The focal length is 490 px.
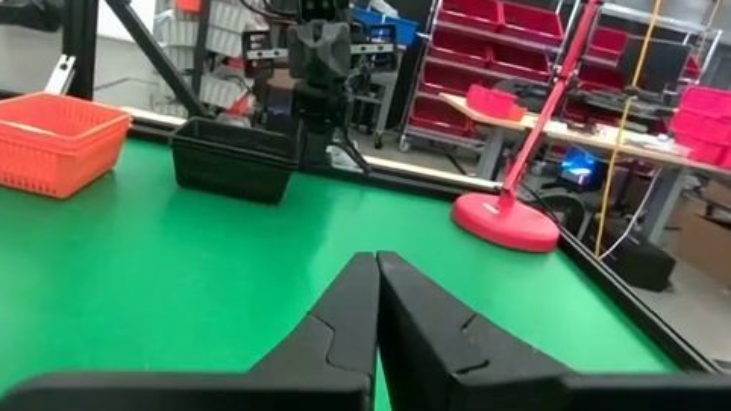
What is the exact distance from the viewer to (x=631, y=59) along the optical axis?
137.94 inches

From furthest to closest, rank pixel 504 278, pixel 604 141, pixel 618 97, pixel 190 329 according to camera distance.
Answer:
pixel 618 97, pixel 604 141, pixel 504 278, pixel 190 329

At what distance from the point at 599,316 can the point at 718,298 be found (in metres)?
2.82

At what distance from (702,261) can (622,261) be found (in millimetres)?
840

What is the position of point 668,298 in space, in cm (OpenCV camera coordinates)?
(151.8, 46.4, 262.5)

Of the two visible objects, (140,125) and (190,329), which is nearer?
(190,329)

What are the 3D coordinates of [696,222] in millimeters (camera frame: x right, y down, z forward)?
(2002, 97, 3155)

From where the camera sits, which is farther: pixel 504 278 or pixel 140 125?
pixel 140 125

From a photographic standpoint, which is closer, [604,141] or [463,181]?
[463,181]

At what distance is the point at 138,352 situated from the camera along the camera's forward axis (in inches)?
11.97

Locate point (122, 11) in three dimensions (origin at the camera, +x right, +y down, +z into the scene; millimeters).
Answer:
(-325, -259, 622)

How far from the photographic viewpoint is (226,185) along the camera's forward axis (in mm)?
564

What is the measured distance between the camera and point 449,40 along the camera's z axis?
3.73 metres

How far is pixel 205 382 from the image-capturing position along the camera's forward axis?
35mm

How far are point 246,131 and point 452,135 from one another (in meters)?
3.49

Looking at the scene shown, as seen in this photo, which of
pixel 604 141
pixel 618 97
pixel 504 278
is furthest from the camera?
pixel 618 97

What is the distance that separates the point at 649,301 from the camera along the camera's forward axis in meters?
2.55

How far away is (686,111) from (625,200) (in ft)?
3.77

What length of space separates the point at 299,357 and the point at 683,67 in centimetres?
426.3

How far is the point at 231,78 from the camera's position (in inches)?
98.35

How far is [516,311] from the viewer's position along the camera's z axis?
484mm

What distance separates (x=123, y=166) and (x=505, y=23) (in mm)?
3589

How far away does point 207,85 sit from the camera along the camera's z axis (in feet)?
8.11
